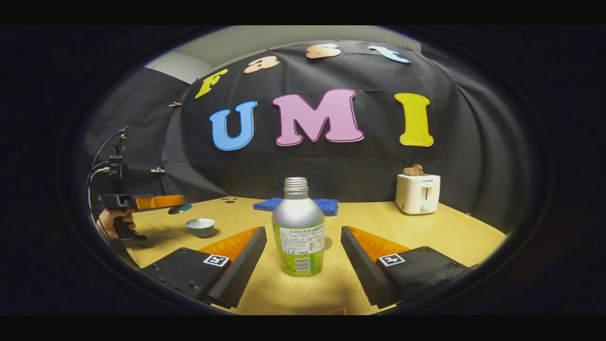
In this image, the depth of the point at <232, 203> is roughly 63.2 cm.
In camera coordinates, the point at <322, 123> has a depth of 52.7 cm.
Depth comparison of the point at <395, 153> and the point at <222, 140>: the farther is the point at <222, 140>.
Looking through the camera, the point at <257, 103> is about 56.0 cm away.
